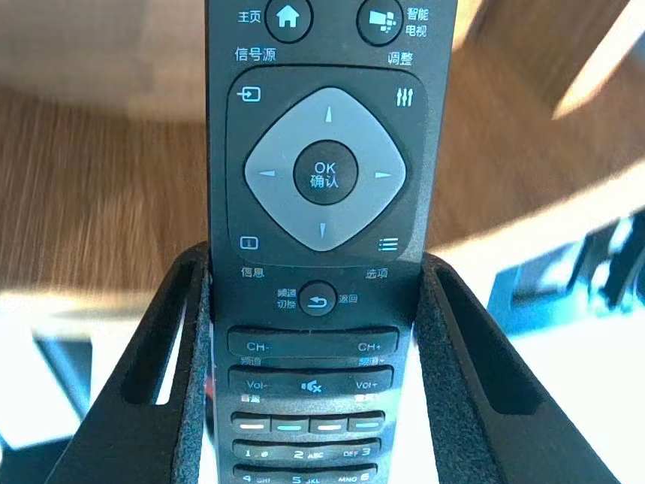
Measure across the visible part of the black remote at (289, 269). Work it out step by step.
Physical span ≈ 4.7 cm
Edges: (211, 269), (420, 269)
Span in pixels = 420 − 211 = 209 px
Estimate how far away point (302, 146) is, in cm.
10.0
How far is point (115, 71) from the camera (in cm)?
20.7
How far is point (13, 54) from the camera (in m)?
0.194
